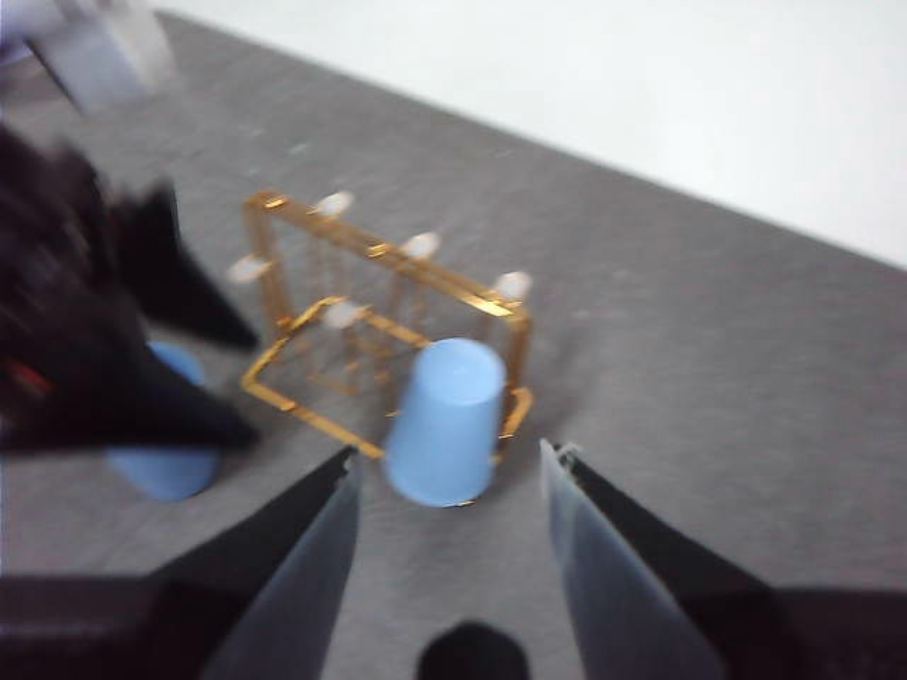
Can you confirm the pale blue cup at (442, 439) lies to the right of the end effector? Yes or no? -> no
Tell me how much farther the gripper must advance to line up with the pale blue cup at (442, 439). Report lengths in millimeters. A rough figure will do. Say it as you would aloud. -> two hundred forty-eight millimetres
